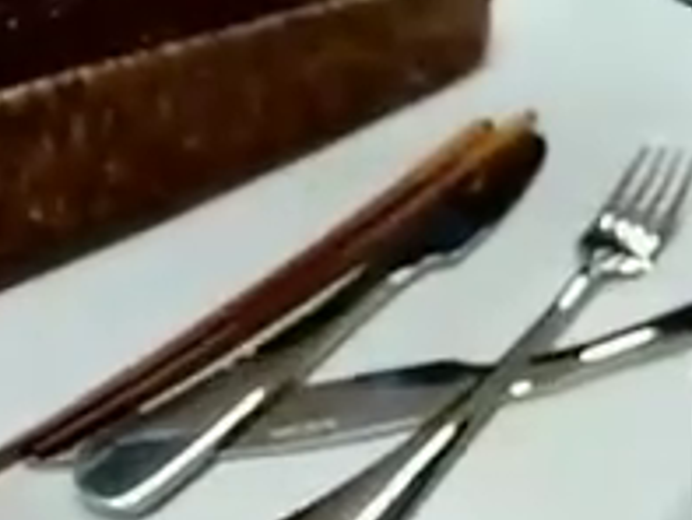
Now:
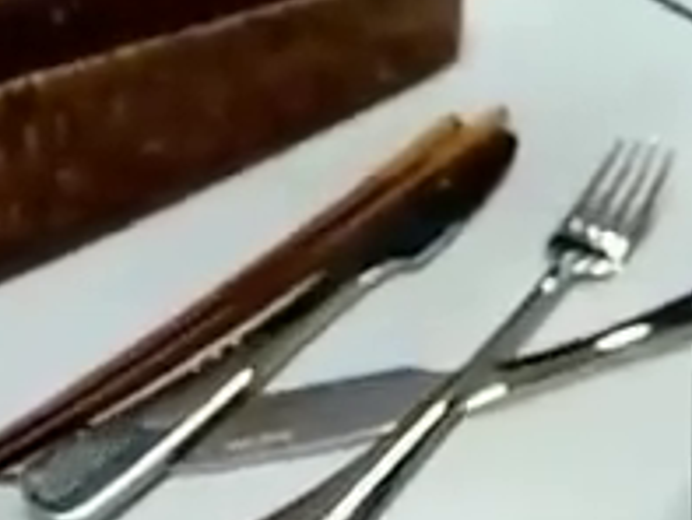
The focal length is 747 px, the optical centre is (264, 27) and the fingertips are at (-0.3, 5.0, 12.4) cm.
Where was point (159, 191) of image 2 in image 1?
[201, 185]
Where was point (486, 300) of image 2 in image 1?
[520, 296]
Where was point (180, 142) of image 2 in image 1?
[219, 138]
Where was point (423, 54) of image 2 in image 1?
[452, 57]
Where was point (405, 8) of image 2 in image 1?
[435, 12]
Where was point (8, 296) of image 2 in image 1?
[53, 286]
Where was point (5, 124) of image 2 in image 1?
[56, 116]
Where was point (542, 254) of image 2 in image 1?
[574, 252]
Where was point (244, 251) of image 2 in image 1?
[286, 245]
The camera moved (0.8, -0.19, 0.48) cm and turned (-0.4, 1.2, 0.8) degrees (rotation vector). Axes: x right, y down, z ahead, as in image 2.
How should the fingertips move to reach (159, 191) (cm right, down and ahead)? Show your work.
In image 1: (201, 185)
Lens distortion: small
Corrected for the turn = (201, 185) rotated by (0.4, -1.2, -0.8) degrees = (187, 181)
Shift in x = 187 - 159 = 28 px
Pixels from centre = 187 - 264 = -77 px
Depth = (focal length * move right - pixels from centre * move ahead) / shift = (747 * 0.8 - (-77) * 0.48) / 28 = (597.6 - (-36.96)) / 28 = 634.56 / 28 = 22.7 cm
Right of the camera: about -3.3 cm
Down from the camera: about 5.1 cm
From the fingertips = (right, down, depth) - fingertips = (-3.3, 5.1, 22.7) - (-0.3, 5.0, 12.4) = (-3.0, 0.1, 10.3) cm
If I closed now, would that point be between the fingertips? no
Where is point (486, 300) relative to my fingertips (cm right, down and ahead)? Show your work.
In image 1: (520, 296)
Lens distortion: too large to triangulate
Depth by eye: about 18.6 cm
Right of the camera: about 6.0 cm
Down from the camera: about 7.4 cm
From the fingertips = (right, down, depth) - fingertips = (6.0, 7.4, 18.6) - (-0.3, 5.0, 12.4) = (6.3, 2.4, 6.2) cm
If I closed now, would that point be between the fingertips? no
